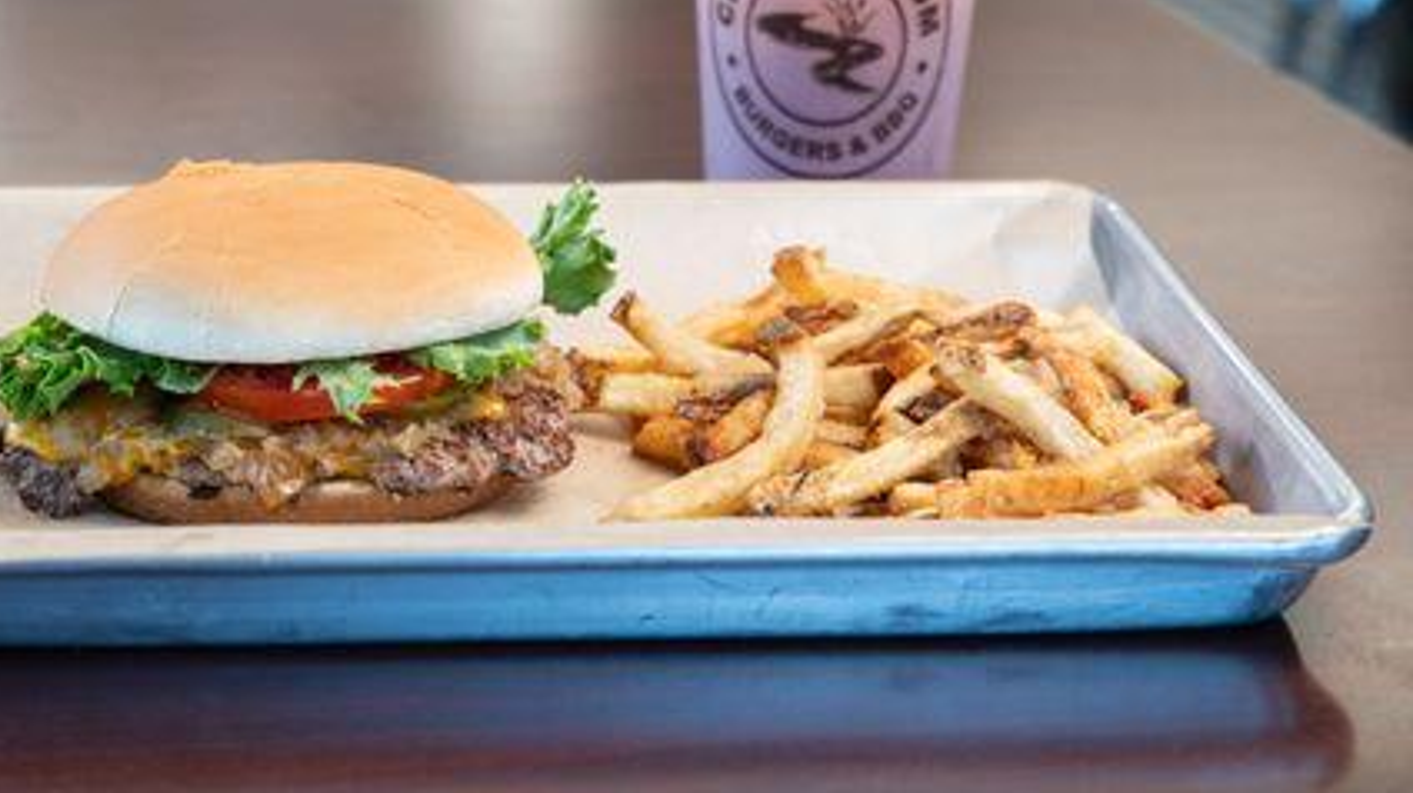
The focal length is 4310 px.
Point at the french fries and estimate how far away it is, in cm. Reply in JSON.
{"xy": [898, 408], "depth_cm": 96.9}
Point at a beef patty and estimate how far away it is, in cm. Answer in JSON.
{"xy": [318, 454], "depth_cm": 92.9}
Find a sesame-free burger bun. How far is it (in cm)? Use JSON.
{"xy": [288, 264], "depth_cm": 94.3}
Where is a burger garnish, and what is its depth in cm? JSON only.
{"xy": [261, 331], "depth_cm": 92.7}
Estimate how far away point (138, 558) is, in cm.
85.8
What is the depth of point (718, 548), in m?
0.866
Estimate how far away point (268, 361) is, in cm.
92.9
